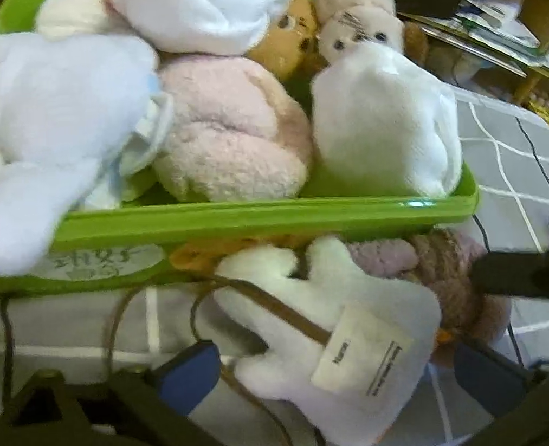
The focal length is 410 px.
depth to the mauve plush at (442, 274) ... 0.17 m
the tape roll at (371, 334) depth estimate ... Not in this picture
green bin position in the image ... (202, 215)
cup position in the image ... Can't see any cup
the paper tag observed depth ... 0.15 m
